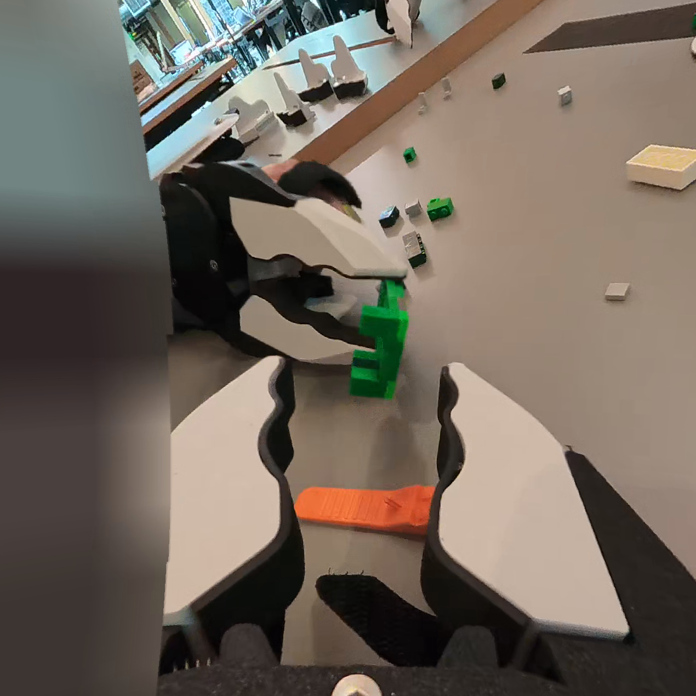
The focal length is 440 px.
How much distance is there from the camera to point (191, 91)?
2373 mm

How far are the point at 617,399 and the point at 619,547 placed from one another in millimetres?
111

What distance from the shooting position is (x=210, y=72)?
241.8cm

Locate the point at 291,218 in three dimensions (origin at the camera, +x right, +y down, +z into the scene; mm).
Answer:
(-24, -55, 204)

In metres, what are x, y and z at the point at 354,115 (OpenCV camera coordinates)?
(0.010, -0.256, 0.532)

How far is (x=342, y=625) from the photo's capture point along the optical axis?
15.2cm

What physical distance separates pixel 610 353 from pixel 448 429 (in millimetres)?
119

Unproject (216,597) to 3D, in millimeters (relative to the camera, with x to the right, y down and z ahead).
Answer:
(-19, 36, 60)

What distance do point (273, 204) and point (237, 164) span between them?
1.09 inches

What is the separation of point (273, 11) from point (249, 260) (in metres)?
5.635

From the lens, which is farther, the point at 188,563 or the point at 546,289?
the point at 546,289

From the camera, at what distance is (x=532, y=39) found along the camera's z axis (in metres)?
0.485

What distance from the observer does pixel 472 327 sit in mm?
229

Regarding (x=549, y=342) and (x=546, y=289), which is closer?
(x=549, y=342)

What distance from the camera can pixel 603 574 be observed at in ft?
0.206

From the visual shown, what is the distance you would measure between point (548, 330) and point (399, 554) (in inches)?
4.75

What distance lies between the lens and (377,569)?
0.160 meters

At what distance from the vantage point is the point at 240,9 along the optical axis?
5391mm

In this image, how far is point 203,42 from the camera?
541.5 cm

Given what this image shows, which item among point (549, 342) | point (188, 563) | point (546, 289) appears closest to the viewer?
point (188, 563)

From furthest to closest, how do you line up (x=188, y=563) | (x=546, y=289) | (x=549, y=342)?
1. (x=546, y=289)
2. (x=549, y=342)
3. (x=188, y=563)

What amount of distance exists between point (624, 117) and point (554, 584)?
33.1 centimetres
